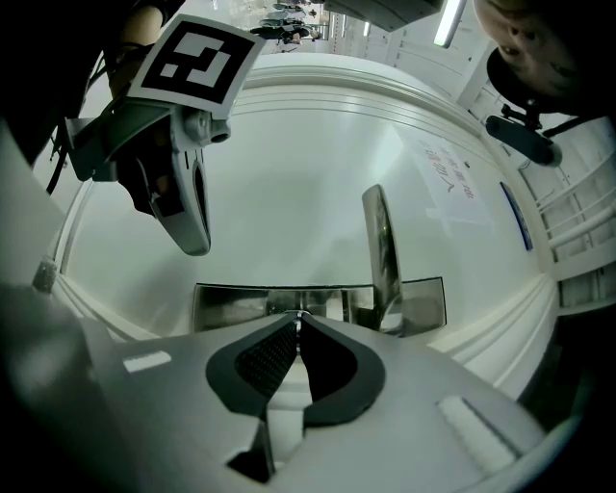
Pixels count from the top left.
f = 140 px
Q1. Out of point 330,139 and point 324,272, which is closer in?
A1. point 324,272

Q2. Between point 219,235 and point 222,179, which is nearer the lens?
A2. point 219,235

Q3. Tell me the distance from the viewpoint to point 304,153. I need it in centimeters. Number only.
A3. 23.7

Q4. Now determine: point 337,131 or point 336,331, which is farther from the camera?
A4. point 337,131

